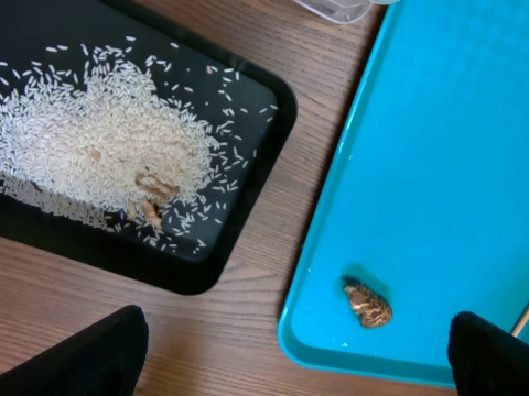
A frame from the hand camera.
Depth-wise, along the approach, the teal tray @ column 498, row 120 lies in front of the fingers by 24.9cm.
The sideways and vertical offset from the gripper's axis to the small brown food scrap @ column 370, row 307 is 6.6cm to the right and 16.4cm down.
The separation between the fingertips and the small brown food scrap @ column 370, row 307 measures 25.4cm.
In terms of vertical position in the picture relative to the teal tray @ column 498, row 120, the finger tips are further down.
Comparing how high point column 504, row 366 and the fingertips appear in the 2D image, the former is lower.
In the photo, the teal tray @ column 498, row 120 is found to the right of the gripper.
